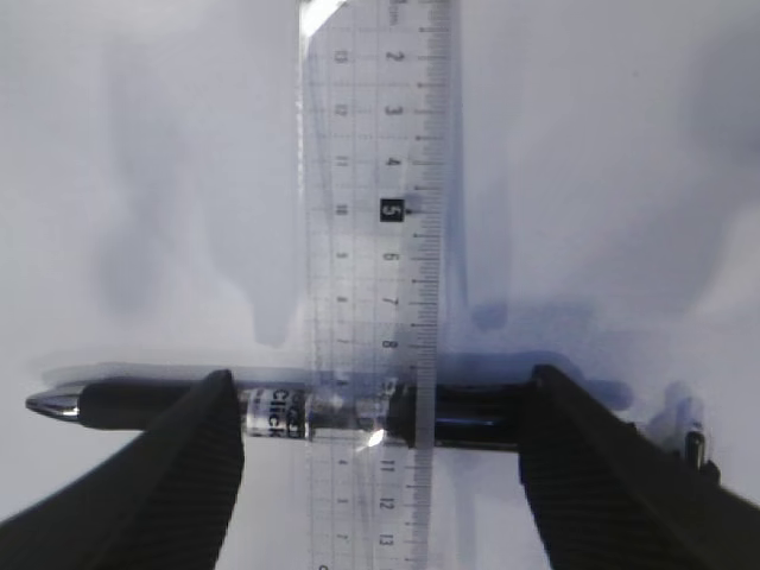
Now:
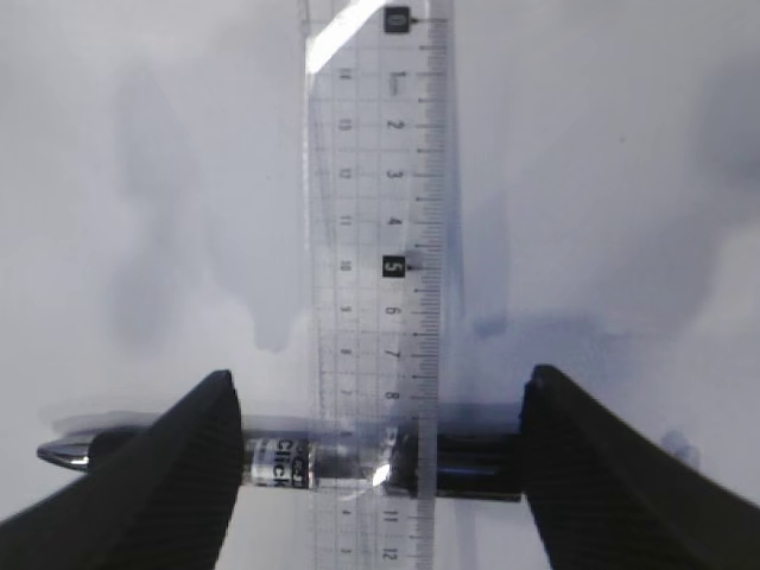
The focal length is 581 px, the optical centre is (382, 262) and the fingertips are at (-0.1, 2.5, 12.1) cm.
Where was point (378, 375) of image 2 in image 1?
[376, 324]
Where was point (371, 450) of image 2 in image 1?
[368, 400]
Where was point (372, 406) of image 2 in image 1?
[369, 356]
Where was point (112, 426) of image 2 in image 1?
[102, 378]
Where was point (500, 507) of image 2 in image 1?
[499, 457]
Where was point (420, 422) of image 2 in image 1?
[419, 371]
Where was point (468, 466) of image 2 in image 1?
[467, 416]
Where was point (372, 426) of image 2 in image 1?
[369, 376]
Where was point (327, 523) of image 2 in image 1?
[323, 473]
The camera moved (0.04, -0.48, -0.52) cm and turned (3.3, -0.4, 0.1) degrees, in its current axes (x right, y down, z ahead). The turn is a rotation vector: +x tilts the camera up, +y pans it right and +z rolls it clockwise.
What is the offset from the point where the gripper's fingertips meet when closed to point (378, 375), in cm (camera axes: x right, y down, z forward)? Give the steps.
Same point in image 1: (376, 324)
Lens distortion: small
Without the rotation = (376, 324) rotated by (-3.3, 0.4, -0.1) degrees = (380, 358)
Shift in y = 358 − 375 = -17 px
Pixels from centre = 358 − 262 = 96 px
Depth = (focal length × move down − pixels from centre × move ahead) ÷ shift = (581 × (-0.48) − 96 × (-0.52)) ÷ (-17) = (-278.88 − (-49.92)) ÷ (-17) = -228.96 ÷ (-17) = 13.5 cm
Right of the camera = (x − centre x) × depth ÷ focal length = (378 − 382) × 13.5 ÷ 581 = -0.1 cm
Down from the camera = (y − centre y) × depth ÷ focal length = (375 − 262) × 13.5 ÷ 581 = 2.6 cm
Offset = (right, down, depth) − fingertips = (-0.1, 2.6, 13.5) − (-0.1, 2.5, 12.1) = (0.0, 0.1, 1.4) cm
Between the fingers? maybe
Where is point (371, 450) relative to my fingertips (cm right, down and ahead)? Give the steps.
Same point in image 1: (368, 400)
Lens distortion: small
Without the rotation = (368, 400) rotated by (-3.3, 0.4, -0.1) degrees = (372, 436)
Shift in y = 436 − 450 = -14 px
Pixels from centre = 436 − 262 = 174 px
Depth = (focal length × move down − pixels from centre × move ahead) ÷ shift = (581 × (-0.48) − 174 × (-0.52)) ÷ (-14) = (-278.88 − (-90.48)) ÷ (-14) = -188.4 ÷ (-14) = 13.5 cm
Right of the camera = (x − centre x) × depth ÷ focal length = (371 − 382) × 13.5 ÷ 581 = -0.3 cm
Down from the camera = (y − centre y) × depth ÷ focal length = (450 − 262) × 13.5 ÷ 581 = 4.4 cm
Offset = (right, down, depth) − fingertips = (-0.3, 4.4, 13.5) − (-0.1, 2.5, 12.1) = (-0.2, 1.9, 1.4) cm
Between the fingers? no
